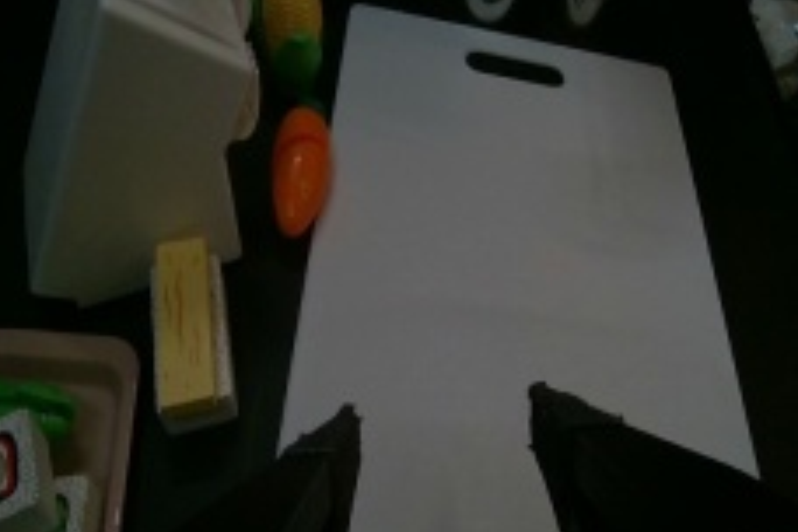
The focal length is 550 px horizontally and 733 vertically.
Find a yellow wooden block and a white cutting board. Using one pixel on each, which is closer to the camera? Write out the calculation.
Yellow wooden block: at (183, 306), depth ≈ 28.4 cm
White cutting board: at (477, 239), depth ≈ 37.3 cm
Depths: 28.4 < 37.3
Answer: yellow wooden block
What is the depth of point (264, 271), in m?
0.34
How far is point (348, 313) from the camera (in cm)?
33.5
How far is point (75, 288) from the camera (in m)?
0.29
